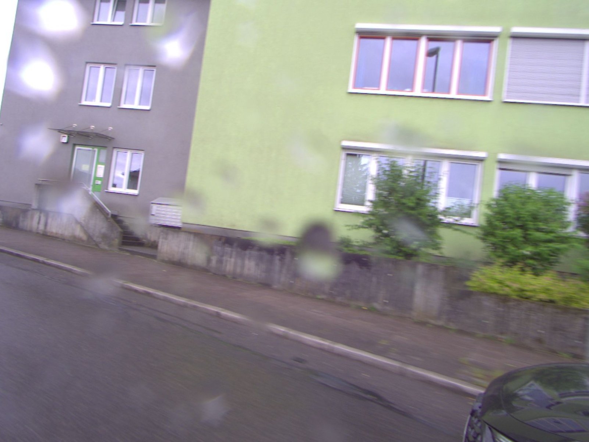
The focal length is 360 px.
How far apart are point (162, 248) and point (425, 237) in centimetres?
724

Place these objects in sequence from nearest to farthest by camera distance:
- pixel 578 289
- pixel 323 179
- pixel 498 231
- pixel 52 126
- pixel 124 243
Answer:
pixel 578 289
pixel 498 231
pixel 323 179
pixel 124 243
pixel 52 126

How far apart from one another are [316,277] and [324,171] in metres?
3.22

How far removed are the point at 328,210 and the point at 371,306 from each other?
3273 mm

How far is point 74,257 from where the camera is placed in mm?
9082

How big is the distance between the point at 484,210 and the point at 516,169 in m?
1.29

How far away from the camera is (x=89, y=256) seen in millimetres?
9661

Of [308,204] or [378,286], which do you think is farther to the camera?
[308,204]

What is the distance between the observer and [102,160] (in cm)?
1427

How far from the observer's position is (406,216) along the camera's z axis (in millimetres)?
7746

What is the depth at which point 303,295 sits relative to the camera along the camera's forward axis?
27.3 ft

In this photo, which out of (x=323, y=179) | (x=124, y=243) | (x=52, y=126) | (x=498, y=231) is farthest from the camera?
(x=52, y=126)

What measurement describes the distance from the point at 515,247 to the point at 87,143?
14.8 m

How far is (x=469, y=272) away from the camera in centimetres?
714

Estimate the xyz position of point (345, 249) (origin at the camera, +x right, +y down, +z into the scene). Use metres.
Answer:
(1.15, 0.63, 8.18)

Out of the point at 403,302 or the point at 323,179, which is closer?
the point at 403,302

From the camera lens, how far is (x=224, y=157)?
10642mm

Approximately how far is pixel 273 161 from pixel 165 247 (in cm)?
401

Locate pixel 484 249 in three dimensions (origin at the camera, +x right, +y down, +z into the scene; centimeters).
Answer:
(403, 59, 784)

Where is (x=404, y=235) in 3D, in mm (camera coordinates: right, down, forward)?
(2343, 306, 7802)

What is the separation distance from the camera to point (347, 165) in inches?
404

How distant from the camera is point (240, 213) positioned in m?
10.4

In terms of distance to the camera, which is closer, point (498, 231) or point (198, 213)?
point (498, 231)
